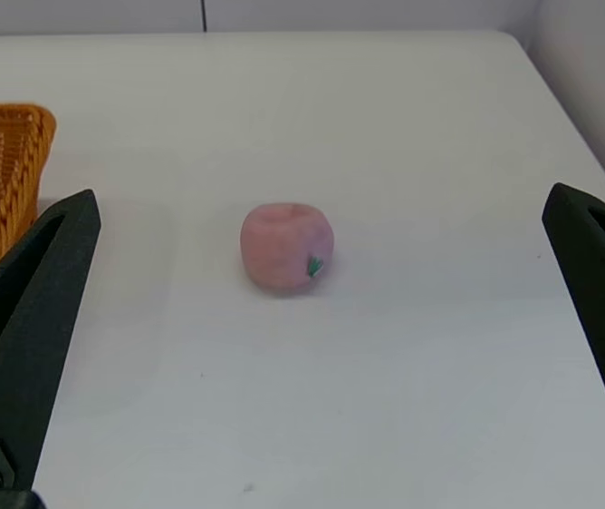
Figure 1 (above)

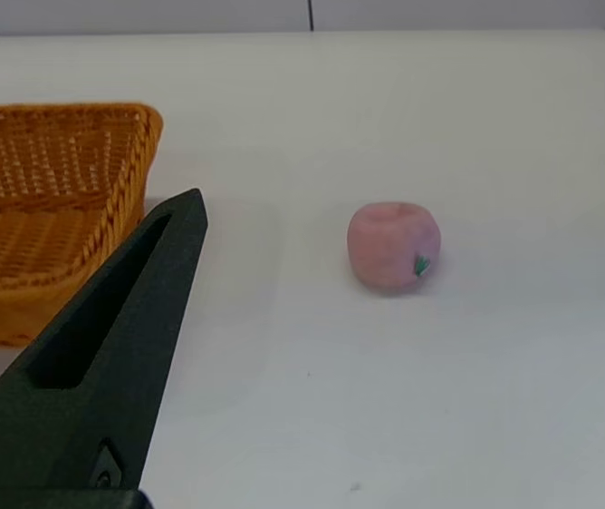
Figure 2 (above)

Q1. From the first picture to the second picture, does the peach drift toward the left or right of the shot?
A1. right

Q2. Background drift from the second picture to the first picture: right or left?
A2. left

